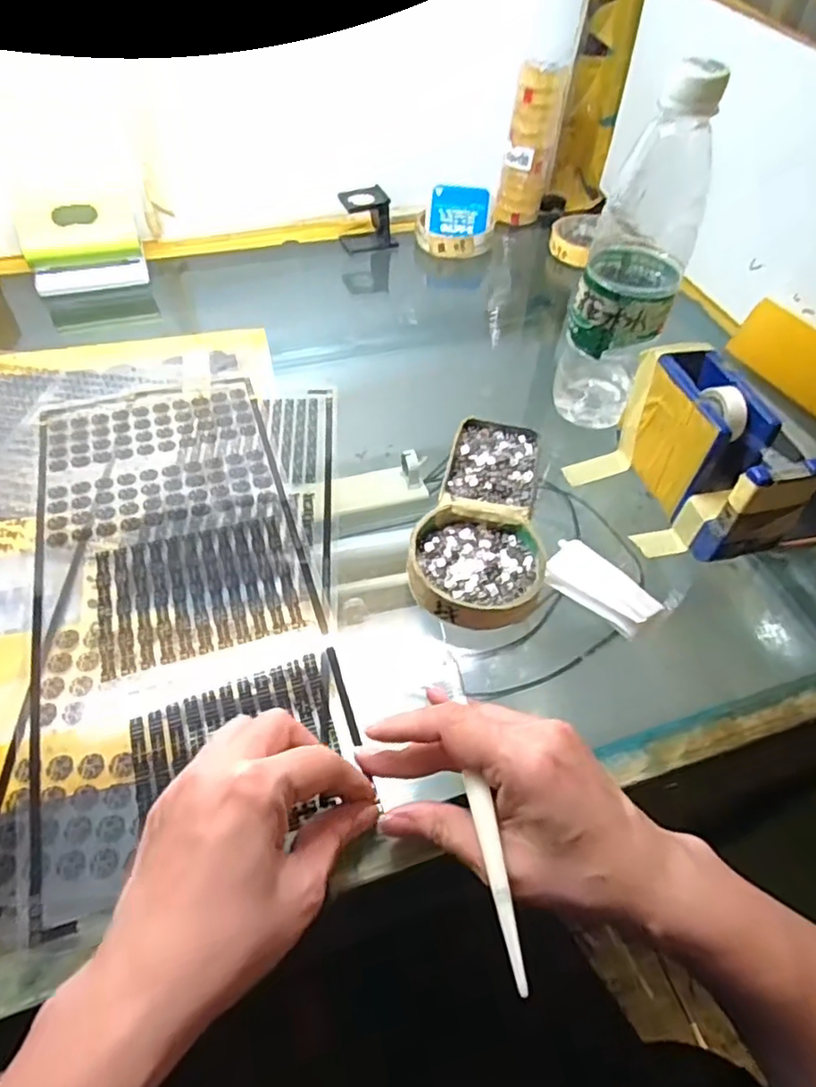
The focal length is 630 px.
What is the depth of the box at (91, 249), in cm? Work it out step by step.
Opposite edges: (22, 254), (141, 240)
Real size ≈ 11.0 cm
Size in pixels = √((141 − 22)² + (254 − 240)²) = 120 px
Distance from the camera = focal length × real size ÷ size in pixels = 630 × 11.0 ÷ 120 = 57.8 cm
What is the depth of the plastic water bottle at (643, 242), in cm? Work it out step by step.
Opposite edges: (709, 59), (579, 426)
Real size ≈ 26.0 cm
Size in pixels = √((709 − 579)² + (426 − 59)²) = 389 px
Distance from the camera = focal length × real size ÷ size in pixels = 630 × 26.0 ÷ 389 = 42.1 cm
